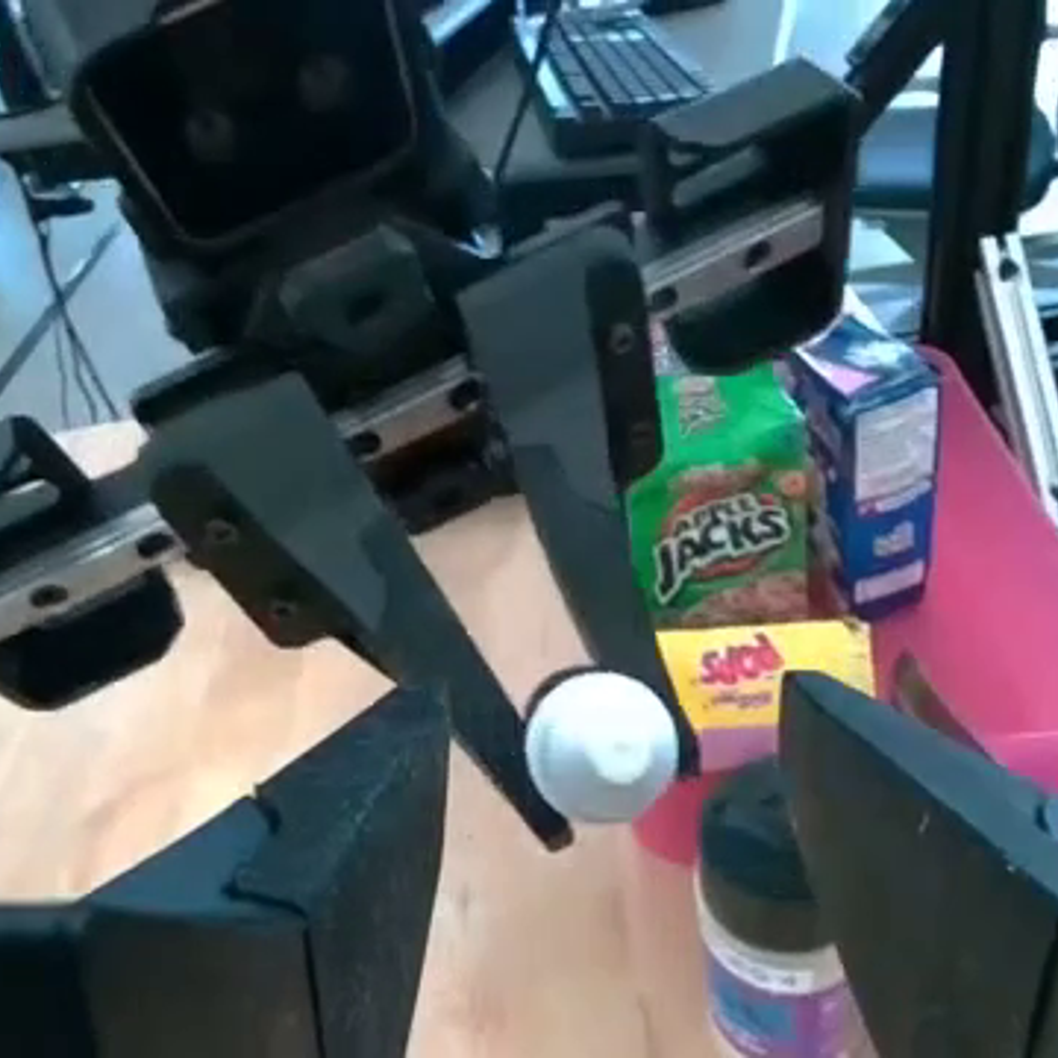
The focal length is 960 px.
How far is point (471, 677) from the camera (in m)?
0.131
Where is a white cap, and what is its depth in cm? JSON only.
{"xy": [603, 733], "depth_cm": 11.2}
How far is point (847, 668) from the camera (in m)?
0.275
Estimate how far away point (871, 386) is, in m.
0.360
